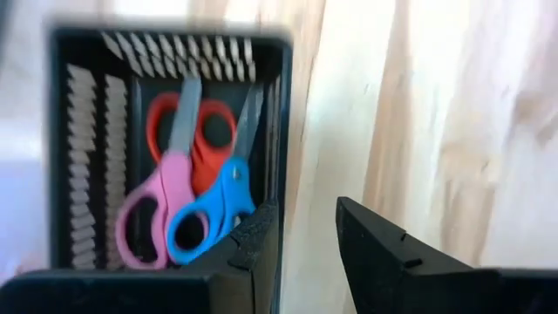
Compared with panning left, does panning the camera right carry more or less chance of the black basket at pixel column 111, row 60 blocking the middle of the view?
Less.

If someone wants the gripper to touch the blue scissors at pixel column 225, row 203, which way, left or right, should they move it in the camera's view?
Left.

